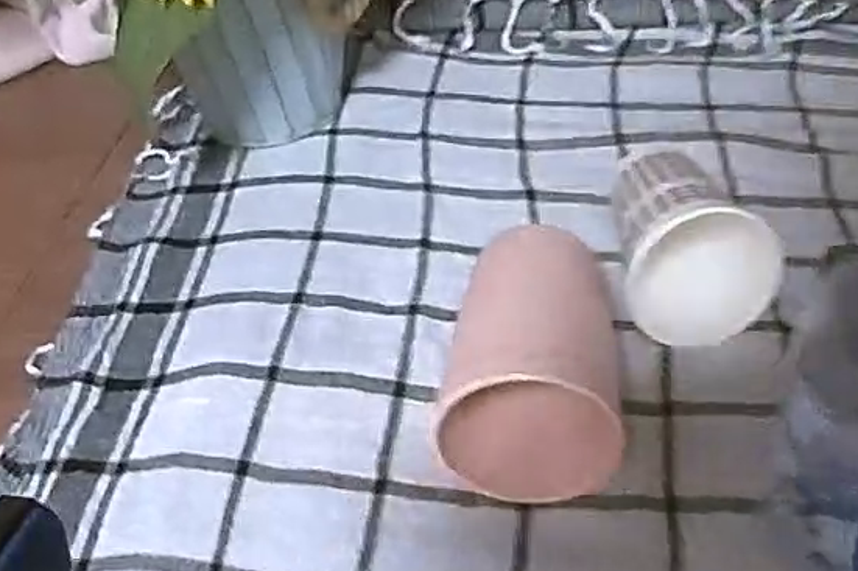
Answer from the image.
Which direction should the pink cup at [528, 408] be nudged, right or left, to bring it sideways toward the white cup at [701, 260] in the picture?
Right.

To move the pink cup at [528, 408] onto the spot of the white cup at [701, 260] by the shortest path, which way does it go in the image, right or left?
Right.

